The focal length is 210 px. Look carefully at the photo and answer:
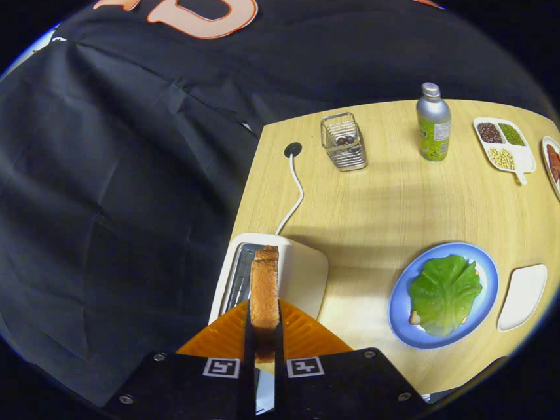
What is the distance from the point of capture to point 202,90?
0.71m

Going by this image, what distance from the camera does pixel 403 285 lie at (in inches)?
11.37

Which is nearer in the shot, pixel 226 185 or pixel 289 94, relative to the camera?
pixel 289 94

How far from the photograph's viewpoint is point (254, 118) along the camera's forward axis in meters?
0.90

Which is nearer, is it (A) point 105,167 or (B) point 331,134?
(B) point 331,134

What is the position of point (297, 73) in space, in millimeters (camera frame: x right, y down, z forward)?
(68, -516, 574)

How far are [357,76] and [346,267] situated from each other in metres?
0.60

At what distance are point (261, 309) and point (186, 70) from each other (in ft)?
2.93

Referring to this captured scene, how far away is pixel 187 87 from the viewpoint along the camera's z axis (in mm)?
669

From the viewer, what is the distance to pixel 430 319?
0.23 meters

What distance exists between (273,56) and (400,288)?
74.6 centimetres

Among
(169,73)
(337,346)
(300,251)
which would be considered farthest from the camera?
(169,73)

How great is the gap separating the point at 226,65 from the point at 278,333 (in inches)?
34.32

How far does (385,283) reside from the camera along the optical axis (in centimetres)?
32.5

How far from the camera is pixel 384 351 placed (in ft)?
0.86

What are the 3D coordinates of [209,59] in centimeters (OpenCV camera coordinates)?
(-23.4, -61.6, 54.6)

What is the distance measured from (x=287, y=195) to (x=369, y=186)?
0.20m

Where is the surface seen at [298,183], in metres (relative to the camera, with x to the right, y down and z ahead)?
(0.047, -0.073, 0.520)

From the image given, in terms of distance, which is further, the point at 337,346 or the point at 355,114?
the point at 355,114

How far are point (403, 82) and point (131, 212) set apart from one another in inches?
38.09

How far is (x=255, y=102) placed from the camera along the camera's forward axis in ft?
2.74

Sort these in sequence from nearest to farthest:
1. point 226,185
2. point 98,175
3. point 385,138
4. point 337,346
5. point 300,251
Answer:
point 337,346, point 300,251, point 385,138, point 98,175, point 226,185

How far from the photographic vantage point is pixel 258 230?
0.54 meters
